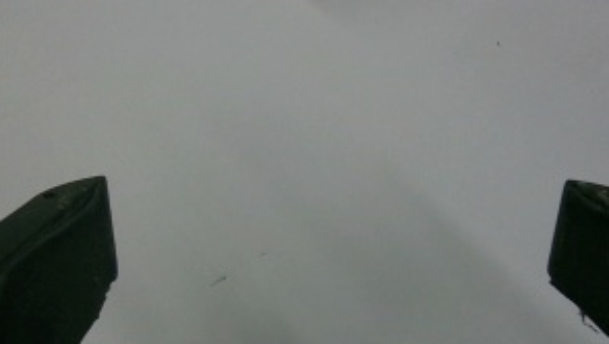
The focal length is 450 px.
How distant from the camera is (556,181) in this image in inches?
8.07

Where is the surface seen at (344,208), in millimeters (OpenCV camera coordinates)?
(17, 15, 190)

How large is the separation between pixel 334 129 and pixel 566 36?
0.15 meters

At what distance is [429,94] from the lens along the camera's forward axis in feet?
0.74

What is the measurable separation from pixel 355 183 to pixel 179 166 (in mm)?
77

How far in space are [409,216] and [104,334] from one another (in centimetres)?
12.5

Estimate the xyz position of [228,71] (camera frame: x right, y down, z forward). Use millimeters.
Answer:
(-38, -51, 225)

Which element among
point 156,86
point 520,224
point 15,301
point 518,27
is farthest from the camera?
point 518,27

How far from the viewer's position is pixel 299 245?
7.08 inches

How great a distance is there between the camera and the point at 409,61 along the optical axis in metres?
0.24

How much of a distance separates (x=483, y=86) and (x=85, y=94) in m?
0.20

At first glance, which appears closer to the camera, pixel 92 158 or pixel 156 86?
pixel 92 158

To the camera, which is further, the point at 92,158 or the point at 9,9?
the point at 9,9

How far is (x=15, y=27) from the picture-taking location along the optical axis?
9.03 inches

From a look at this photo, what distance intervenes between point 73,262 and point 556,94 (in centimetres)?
23.8

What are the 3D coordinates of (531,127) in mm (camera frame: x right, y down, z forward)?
(110, -22, 220)

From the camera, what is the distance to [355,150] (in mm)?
206

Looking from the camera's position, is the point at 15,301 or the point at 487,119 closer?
the point at 15,301

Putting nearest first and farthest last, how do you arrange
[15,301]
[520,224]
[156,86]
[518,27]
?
[15,301] < [520,224] < [156,86] < [518,27]

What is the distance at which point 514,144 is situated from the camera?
214 millimetres

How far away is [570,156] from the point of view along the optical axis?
0.698ft

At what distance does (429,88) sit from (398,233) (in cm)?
8.4

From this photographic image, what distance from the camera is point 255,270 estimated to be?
0.17 meters
